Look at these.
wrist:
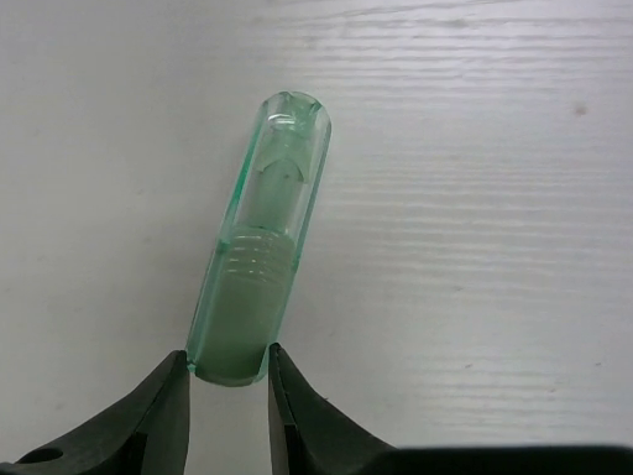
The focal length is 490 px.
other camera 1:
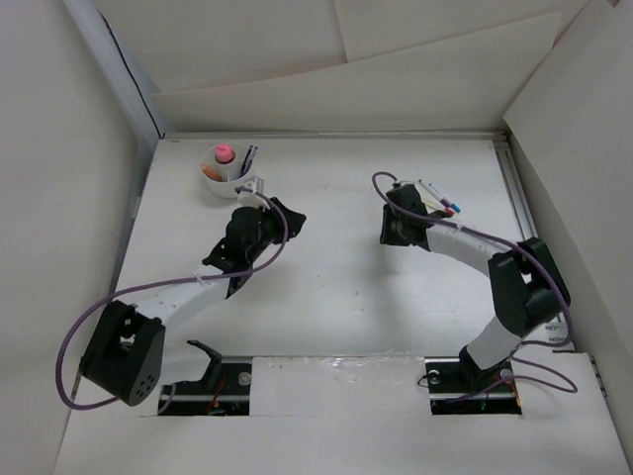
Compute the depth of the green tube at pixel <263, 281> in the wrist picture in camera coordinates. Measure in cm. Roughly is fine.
approximately 14 cm
